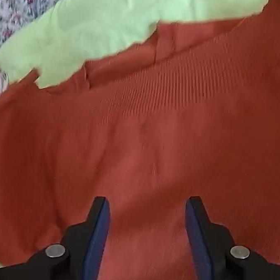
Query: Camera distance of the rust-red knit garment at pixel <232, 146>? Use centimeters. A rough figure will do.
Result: 19 cm from the camera.
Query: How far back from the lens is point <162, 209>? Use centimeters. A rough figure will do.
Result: Roughly 22 cm from the viewpoint.
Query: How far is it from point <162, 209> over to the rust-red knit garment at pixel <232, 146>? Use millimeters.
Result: Around 80 mm.
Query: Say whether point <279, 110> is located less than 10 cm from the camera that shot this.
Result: Nope.
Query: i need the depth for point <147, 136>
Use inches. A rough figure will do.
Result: It's roughly 10 in from the lens.
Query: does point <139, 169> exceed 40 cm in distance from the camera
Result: Nope.
